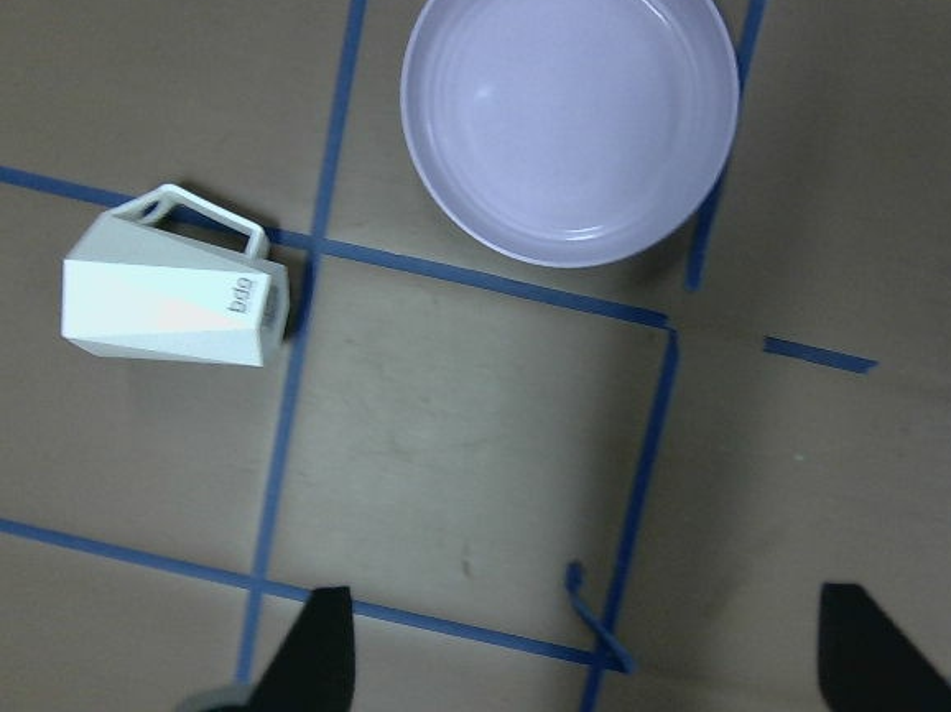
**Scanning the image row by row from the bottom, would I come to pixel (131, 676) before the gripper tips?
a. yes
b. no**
a. yes

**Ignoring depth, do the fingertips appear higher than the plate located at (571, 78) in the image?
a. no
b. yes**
a. no

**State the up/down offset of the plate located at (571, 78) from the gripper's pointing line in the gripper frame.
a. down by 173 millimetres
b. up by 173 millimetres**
b. up by 173 millimetres

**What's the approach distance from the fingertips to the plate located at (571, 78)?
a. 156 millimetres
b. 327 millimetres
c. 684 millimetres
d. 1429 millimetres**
b. 327 millimetres

